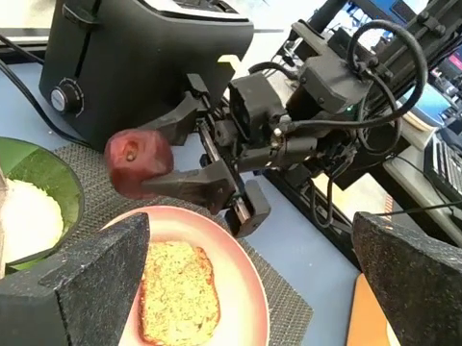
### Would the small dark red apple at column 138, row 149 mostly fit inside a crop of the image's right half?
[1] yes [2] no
[2]

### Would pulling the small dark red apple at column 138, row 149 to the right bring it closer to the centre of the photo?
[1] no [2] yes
[2]

